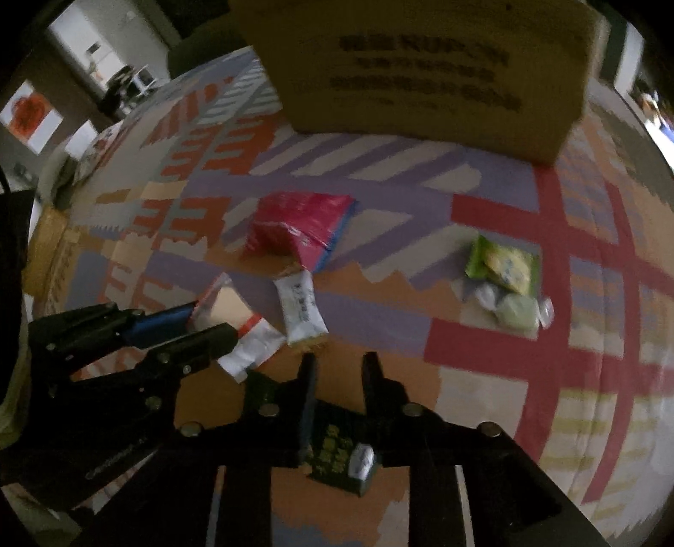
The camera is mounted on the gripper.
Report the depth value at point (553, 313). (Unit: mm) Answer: 118 mm
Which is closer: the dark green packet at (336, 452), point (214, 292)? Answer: the dark green packet at (336, 452)
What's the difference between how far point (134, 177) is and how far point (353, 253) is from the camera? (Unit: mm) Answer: 147 mm
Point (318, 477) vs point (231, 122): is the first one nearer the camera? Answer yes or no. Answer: yes
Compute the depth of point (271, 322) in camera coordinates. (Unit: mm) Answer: 161 mm
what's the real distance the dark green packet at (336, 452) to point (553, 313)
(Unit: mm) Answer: 150 mm
